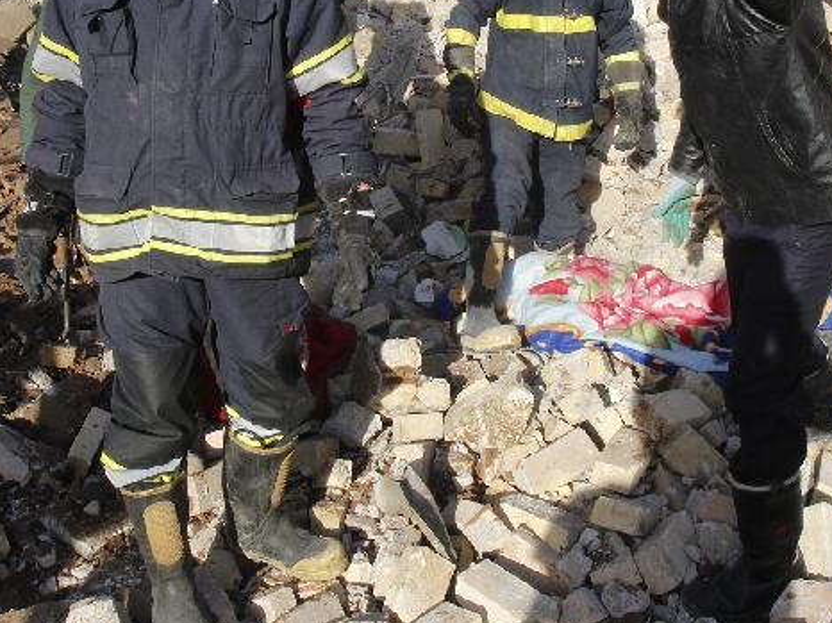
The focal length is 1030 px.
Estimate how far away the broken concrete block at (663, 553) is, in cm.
292.0
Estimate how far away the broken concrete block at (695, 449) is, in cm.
331.6
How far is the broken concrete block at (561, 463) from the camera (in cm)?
332.6
